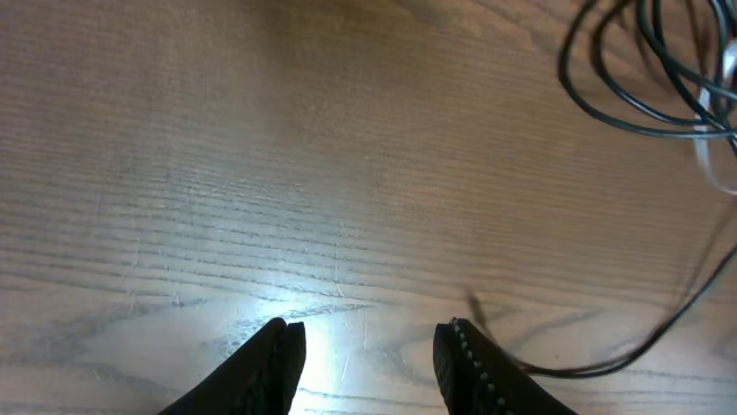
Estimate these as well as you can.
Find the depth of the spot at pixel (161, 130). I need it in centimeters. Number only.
20.1
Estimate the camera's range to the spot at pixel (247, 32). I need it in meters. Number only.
0.199
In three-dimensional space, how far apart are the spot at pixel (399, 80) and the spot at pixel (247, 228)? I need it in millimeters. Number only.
127
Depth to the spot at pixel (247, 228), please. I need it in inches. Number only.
8.8
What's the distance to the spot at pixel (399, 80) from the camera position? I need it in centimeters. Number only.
22.4
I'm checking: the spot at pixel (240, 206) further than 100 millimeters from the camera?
Yes.
